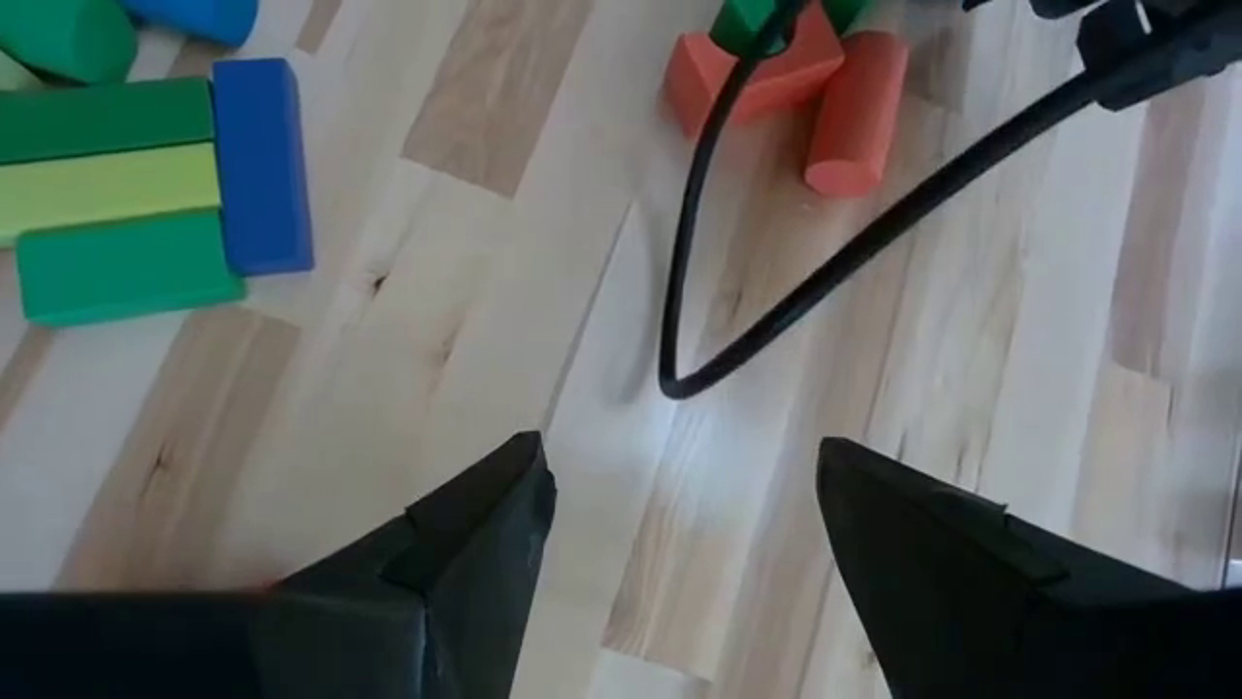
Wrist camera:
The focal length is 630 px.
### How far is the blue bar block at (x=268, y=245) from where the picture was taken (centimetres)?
Somewhere near 21.3 centimetres.

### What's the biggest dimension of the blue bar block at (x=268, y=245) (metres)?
I'd put the blue bar block at (x=268, y=245) at 0.076 metres.

